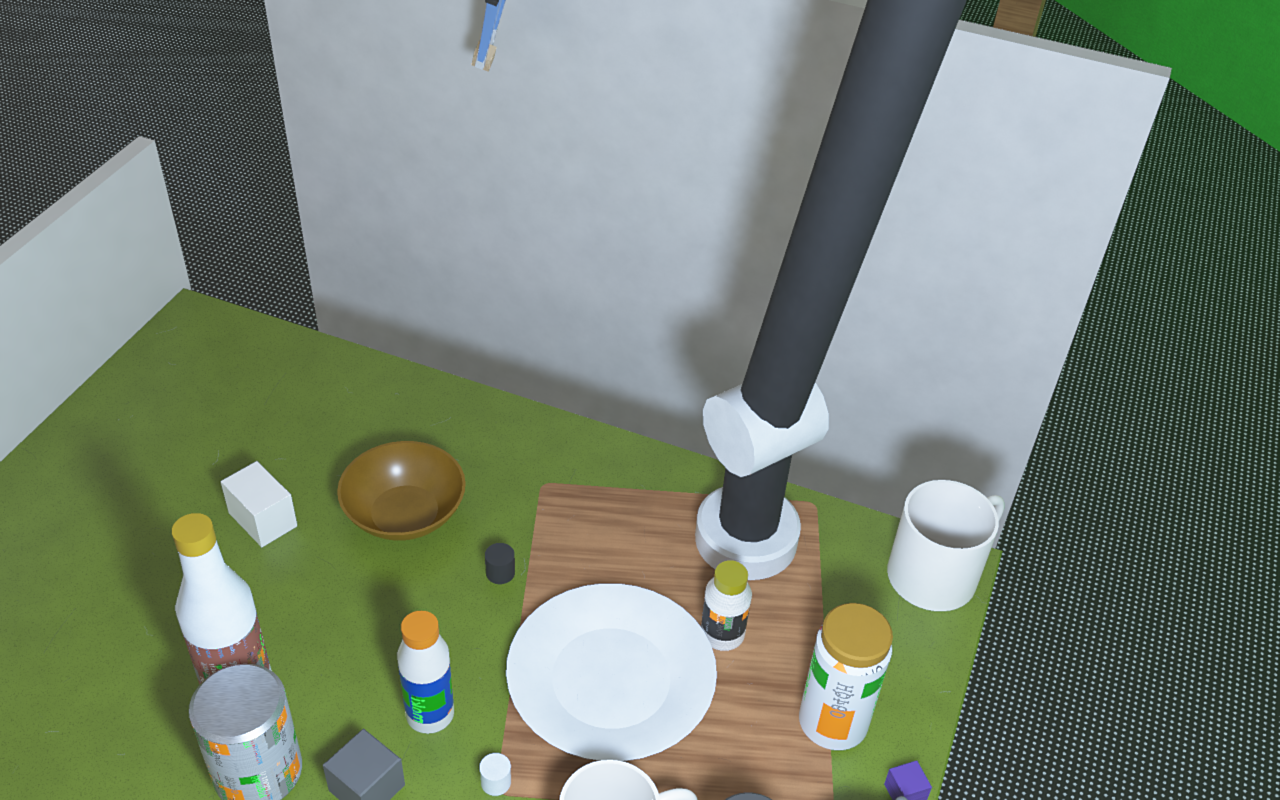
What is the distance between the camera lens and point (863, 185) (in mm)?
930

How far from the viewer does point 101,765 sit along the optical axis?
1.113 m

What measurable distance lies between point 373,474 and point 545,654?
27.8cm

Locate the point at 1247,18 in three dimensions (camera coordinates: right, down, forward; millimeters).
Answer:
(1574, -988, 3401)

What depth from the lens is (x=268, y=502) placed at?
1.268m

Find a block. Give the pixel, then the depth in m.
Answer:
(259, 503), 1.266 m

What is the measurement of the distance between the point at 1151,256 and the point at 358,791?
255.9 centimetres

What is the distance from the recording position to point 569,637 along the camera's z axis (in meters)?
1.221

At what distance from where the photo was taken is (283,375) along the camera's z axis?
1463 mm

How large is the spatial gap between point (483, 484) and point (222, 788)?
1.348 feet

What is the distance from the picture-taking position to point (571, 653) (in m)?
1.211

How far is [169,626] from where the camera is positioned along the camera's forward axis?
121.7 cm

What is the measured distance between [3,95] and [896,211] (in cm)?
274.9

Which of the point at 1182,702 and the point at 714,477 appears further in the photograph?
the point at 1182,702

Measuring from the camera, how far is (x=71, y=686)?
1.167 meters

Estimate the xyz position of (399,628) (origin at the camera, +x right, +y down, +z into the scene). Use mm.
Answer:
(-225, 214, 1228)

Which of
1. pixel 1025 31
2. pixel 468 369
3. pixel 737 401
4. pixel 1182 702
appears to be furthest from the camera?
pixel 1182 702

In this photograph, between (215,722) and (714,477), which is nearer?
(215,722)
